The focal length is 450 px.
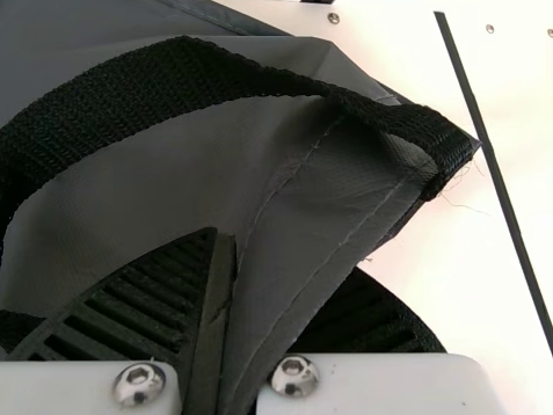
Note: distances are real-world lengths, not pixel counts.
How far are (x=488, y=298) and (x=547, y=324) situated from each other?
0.294 ft

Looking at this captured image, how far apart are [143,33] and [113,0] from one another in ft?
0.122

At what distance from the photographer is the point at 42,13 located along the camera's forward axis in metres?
0.321

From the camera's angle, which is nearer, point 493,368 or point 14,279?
point 14,279

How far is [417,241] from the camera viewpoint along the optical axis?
45.9cm

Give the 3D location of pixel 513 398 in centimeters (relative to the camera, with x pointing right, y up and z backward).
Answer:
(24.0, -19.3, -45.9)

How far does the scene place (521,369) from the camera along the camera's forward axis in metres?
0.472

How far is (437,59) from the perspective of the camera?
1.779 feet

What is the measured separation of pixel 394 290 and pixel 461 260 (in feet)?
0.316

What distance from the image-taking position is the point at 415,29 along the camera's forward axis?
53.9 centimetres

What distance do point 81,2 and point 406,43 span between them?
0.357 m

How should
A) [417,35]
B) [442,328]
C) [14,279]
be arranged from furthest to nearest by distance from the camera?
[417,35], [442,328], [14,279]

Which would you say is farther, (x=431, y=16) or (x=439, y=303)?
(x=431, y=16)

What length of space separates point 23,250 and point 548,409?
0.518m

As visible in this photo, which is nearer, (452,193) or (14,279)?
(14,279)

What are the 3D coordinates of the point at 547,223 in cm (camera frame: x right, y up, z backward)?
(33.1, -1.9, -54.9)

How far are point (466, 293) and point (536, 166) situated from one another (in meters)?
0.218

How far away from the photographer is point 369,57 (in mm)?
495

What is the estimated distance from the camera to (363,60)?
0.491m

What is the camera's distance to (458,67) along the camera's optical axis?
1.816 feet

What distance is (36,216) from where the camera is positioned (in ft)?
0.930

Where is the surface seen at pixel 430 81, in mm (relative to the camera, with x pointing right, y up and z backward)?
(180, 147, -526)

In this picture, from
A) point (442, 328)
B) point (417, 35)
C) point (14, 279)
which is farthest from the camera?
point (417, 35)
